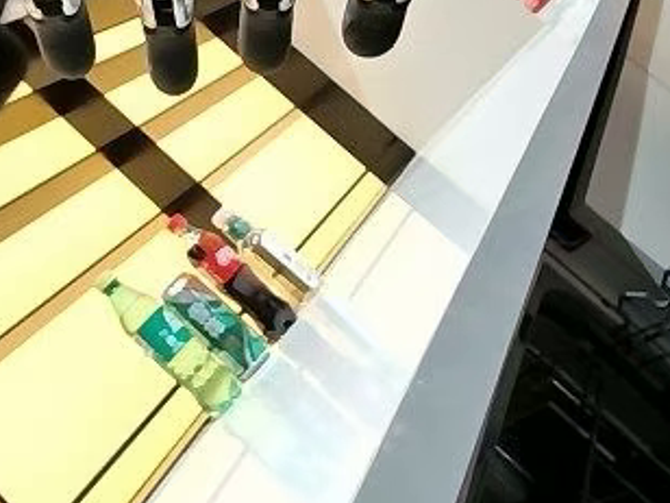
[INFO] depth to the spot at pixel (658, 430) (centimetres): 56.0
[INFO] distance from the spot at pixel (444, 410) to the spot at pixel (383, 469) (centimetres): 4.9
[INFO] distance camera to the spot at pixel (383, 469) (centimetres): 26.5
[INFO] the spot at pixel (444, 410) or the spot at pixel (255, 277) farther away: spot at pixel (255, 277)
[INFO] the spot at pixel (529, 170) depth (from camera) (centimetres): 51.3
